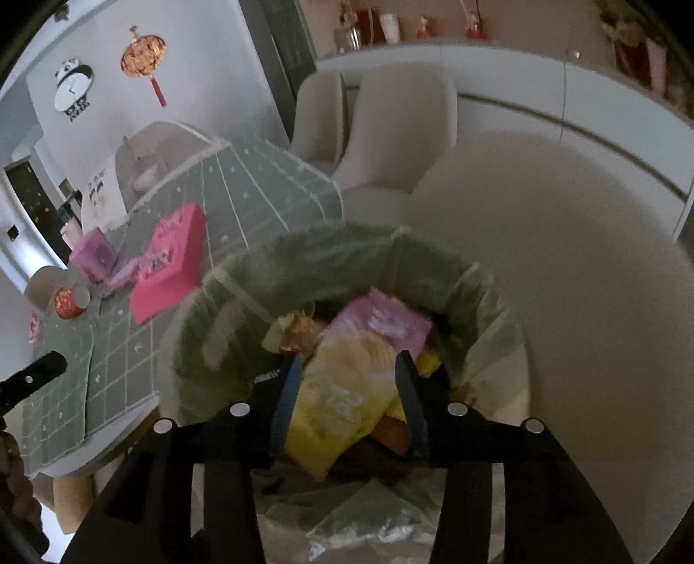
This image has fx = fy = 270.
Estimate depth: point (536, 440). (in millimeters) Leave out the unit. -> 56
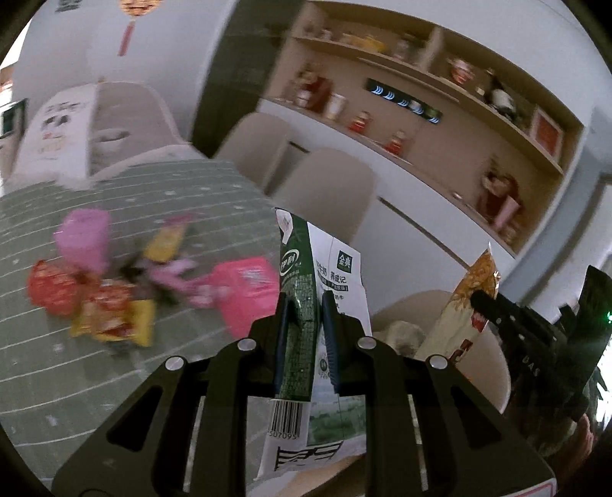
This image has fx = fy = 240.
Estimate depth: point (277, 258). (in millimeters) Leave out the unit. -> 457
